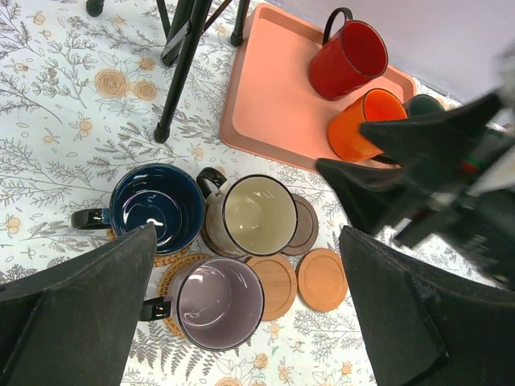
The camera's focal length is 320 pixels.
Does moving the gripper forward 10 cm result in the fingertips passing the lilac cup at pixel (220, 302)? Return JSON.
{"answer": true}
Up or down: where is the woven coaster at pixel (170, 273) in the image relative to the navy cup at pixel (157, 207)? Return JSON.
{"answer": "down"}
Horizontally in the frame, is the hand to the right or left of the navy cup at pixel (157, 207)? Return JSON.
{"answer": "right"}
On screen, must the lilac cup at pixel (220, 302) move down or up to reach the navy cup at pixel (157, 207)? Return JSON.
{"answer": "up"}
Quick check: is the lilac cup at pixel (220, 302) left or right of the hand in the frame? Return JSON.
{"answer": "left"}
Quick one: left or right to line the gripper up with the woven coaster at pixel (170, 273)? Return JSON.
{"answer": "left"}
